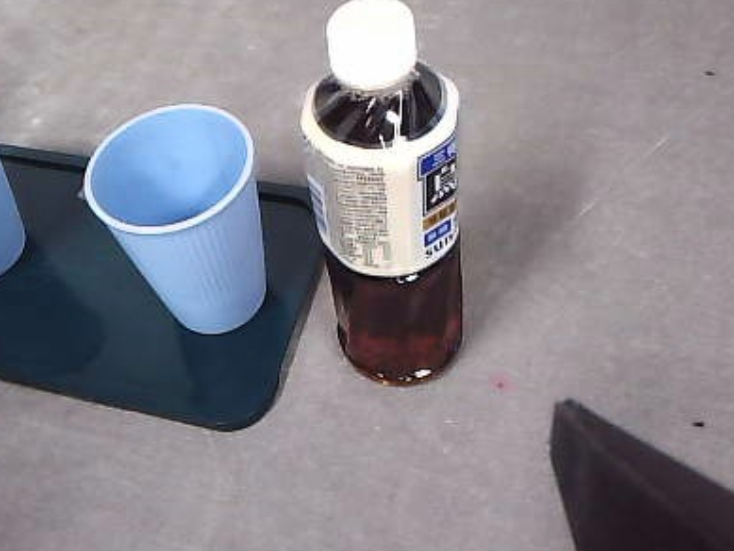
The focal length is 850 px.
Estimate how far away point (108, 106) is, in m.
0.599
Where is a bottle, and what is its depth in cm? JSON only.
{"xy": [380, 121], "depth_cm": 30.6}
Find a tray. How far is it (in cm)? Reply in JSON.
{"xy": [72, 325], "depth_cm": 48.2}
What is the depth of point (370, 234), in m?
0.340
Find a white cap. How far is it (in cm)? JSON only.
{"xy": [370, 31], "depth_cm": 29.2}
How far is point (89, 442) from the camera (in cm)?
44.0
